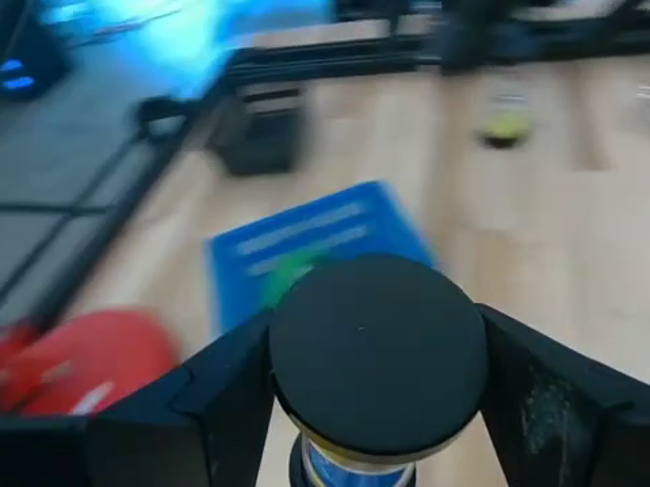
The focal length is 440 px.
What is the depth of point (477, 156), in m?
0.454
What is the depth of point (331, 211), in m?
0.370
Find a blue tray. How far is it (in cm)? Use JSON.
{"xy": [347, 225], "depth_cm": 38.0}
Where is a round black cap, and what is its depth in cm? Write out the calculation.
Location: (379, 338)
Edges: (271, 355), (485, 355)
Size in the image = 485 − 271 = 214 px
Actual size ≈ 4.2 cm
Depth = focal length × actual size / size in the image = 440 × 4.2 / 214 = 8.6 cm
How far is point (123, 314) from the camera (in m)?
0.365
